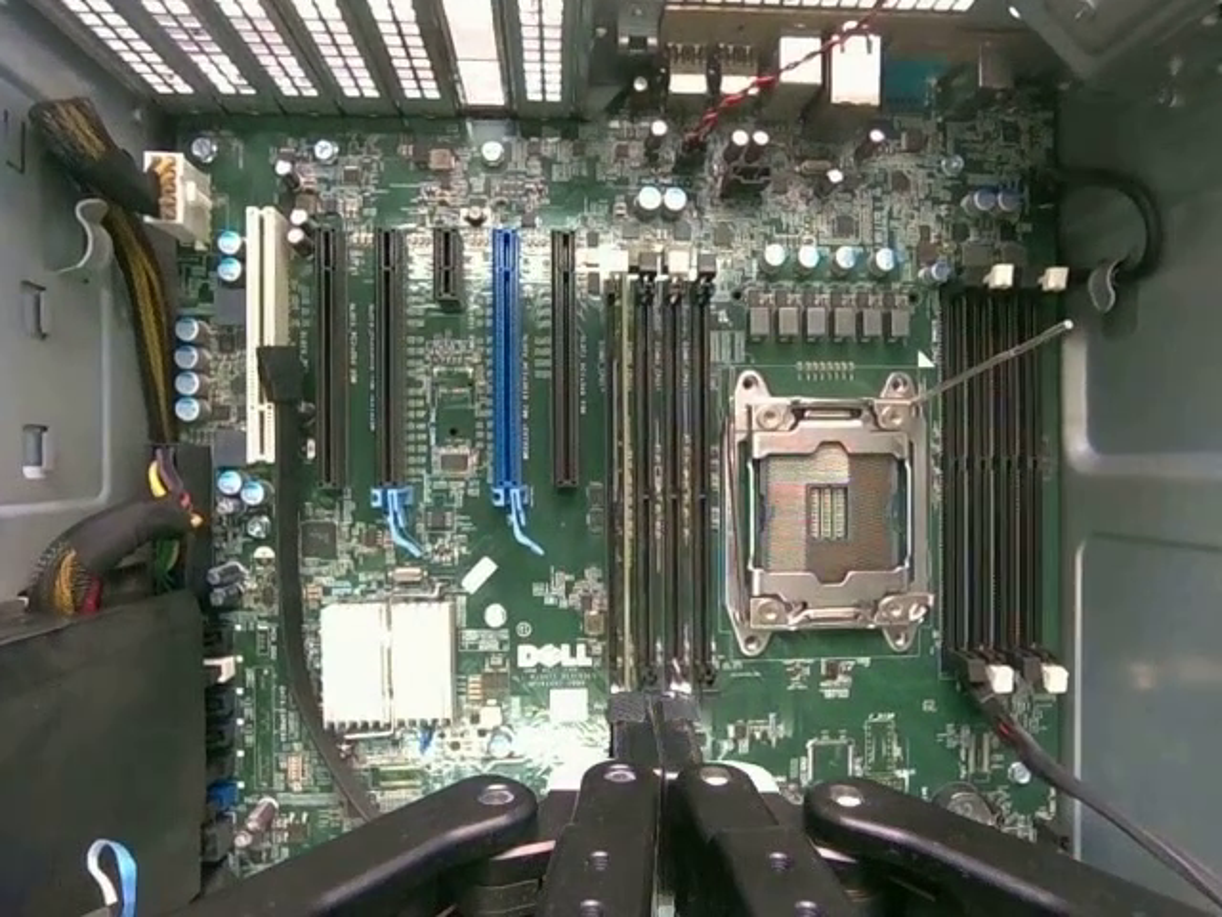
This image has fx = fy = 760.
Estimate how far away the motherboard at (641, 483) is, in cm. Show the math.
Actual size ≈ 30.4 cm
Opposite edges: (214, 495), (1054, 472)
Size in pixels = √((1054 − 214)² + (495 − 472)²) = 840 px
Depth = focal length × actual size / size in pixels = 760 × 30.4 / 840 = 27.5 cm
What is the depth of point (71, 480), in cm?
21.6
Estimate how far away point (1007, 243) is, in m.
0.280
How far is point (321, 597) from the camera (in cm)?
26.4
